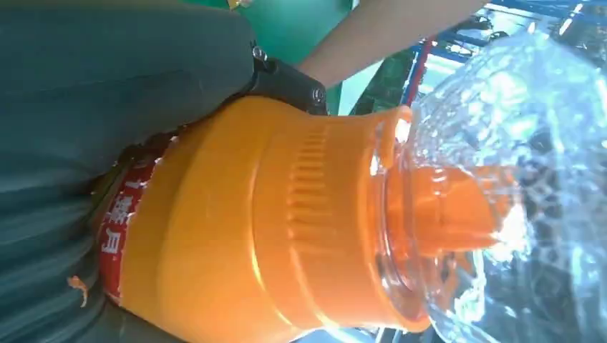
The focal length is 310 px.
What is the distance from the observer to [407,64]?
8.132 ft
